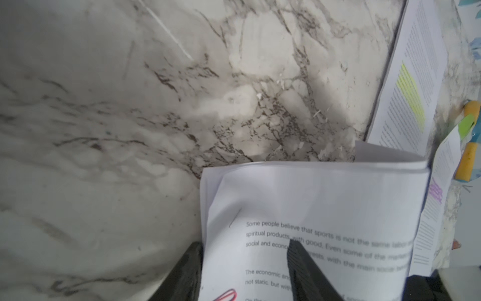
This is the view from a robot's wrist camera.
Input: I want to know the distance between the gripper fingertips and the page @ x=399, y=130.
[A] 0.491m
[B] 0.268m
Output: B
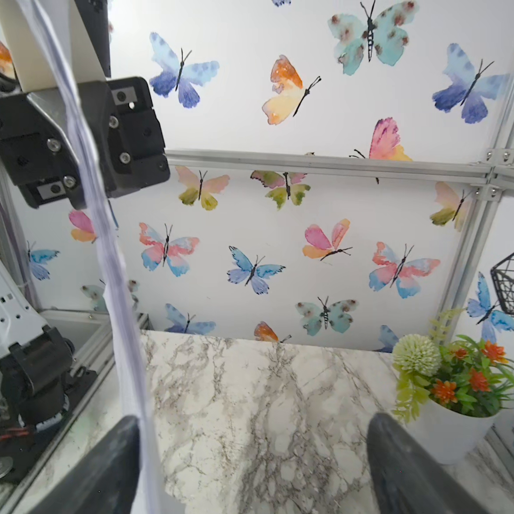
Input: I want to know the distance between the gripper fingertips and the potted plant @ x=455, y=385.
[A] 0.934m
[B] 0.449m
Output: B
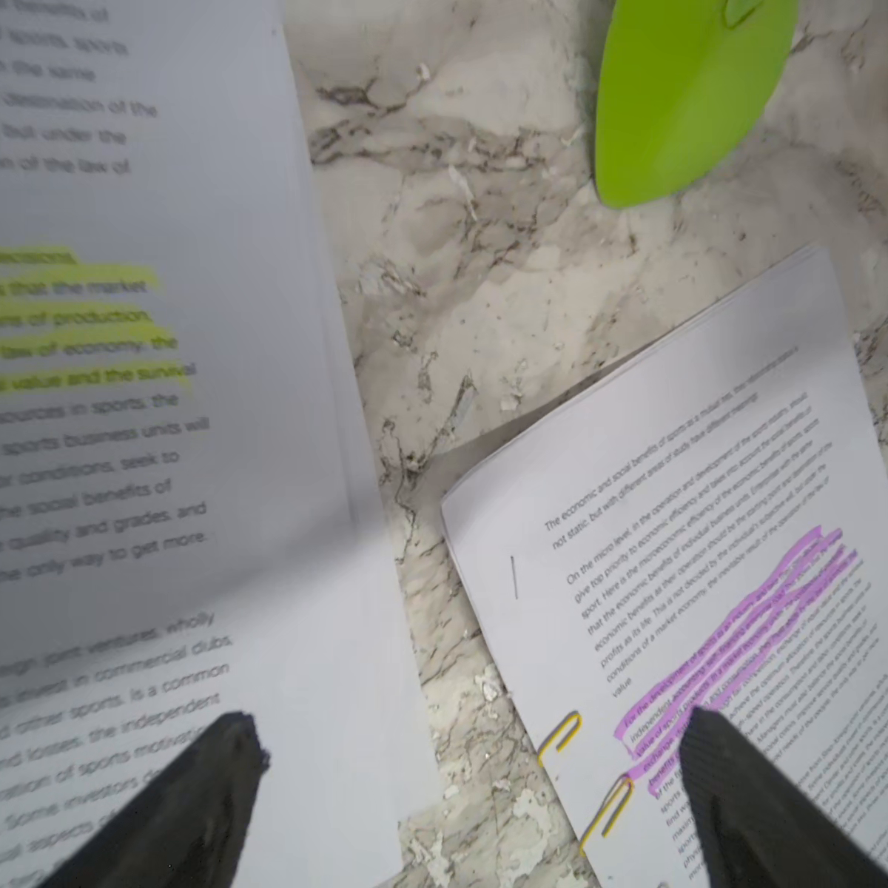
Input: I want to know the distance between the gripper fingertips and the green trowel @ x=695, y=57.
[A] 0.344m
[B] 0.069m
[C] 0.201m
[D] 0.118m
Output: C
